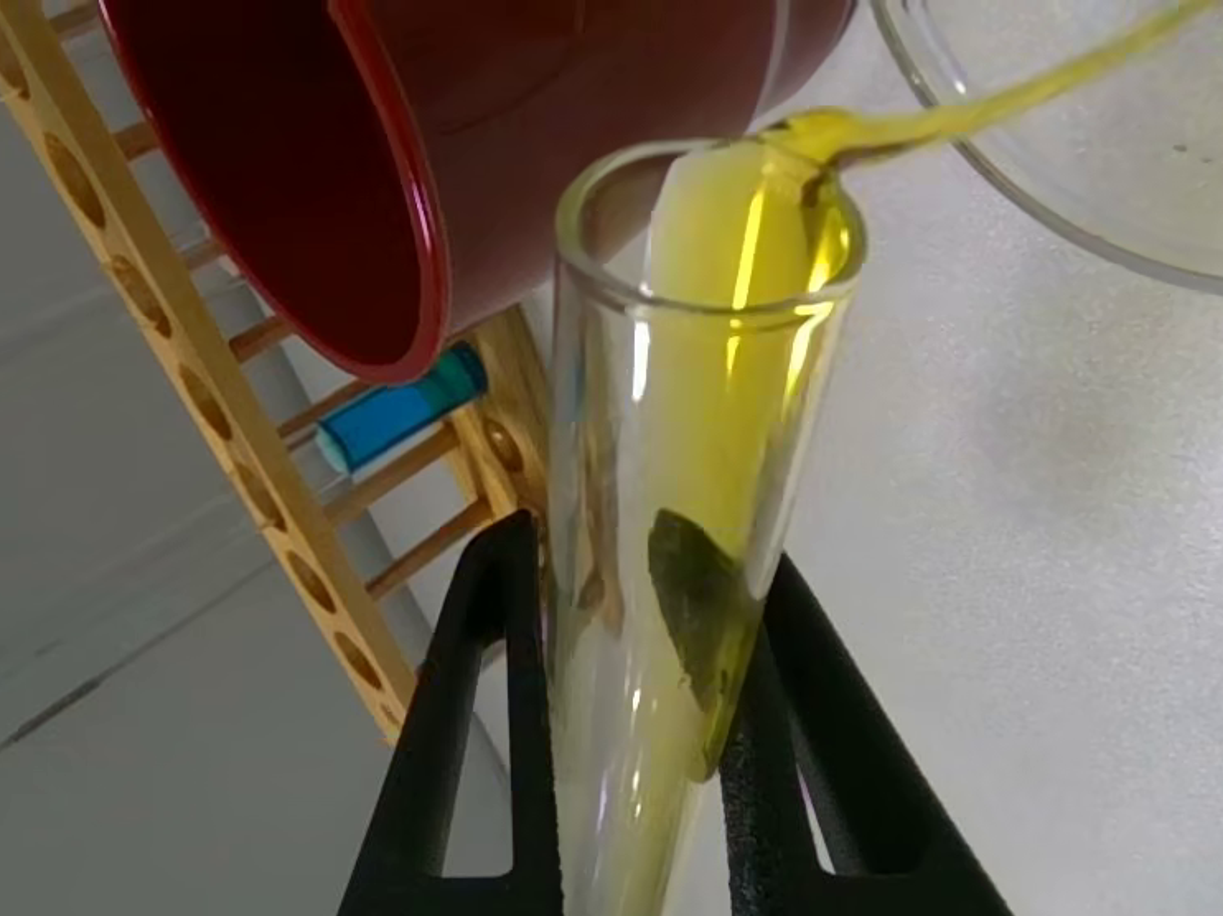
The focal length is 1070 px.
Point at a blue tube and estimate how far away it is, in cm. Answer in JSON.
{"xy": [388, 414], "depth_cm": 30.1}
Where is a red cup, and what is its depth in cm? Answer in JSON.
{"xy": [337, 150], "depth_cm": 18.4}
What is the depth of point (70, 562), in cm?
47.5
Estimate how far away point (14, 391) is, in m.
0.44
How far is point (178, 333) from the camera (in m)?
0.26
